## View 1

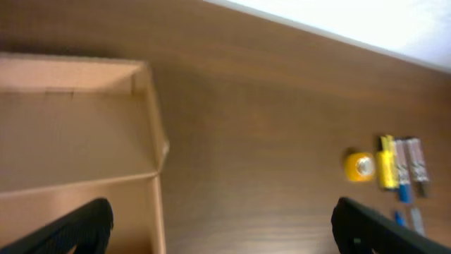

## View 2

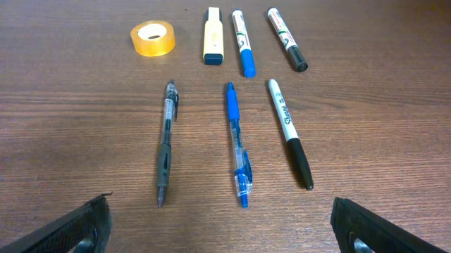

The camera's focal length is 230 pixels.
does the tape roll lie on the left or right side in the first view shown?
right
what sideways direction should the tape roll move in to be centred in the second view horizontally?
right
